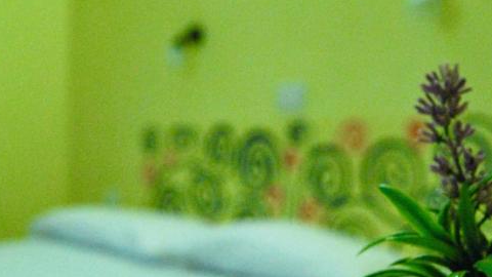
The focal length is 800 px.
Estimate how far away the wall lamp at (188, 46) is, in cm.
328.3
